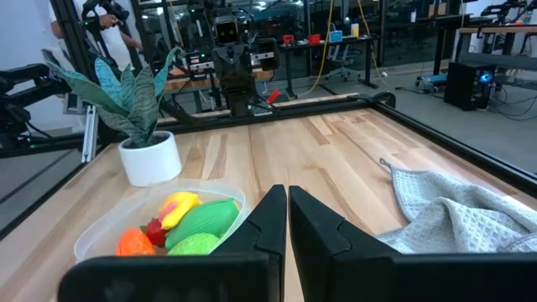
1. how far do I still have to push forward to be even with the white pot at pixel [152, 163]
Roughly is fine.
341 millimeters.
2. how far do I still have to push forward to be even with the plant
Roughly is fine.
353 millimeters.
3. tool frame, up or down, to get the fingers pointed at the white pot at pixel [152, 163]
Down.
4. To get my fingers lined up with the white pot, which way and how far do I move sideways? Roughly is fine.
Left by 210 millimeters.
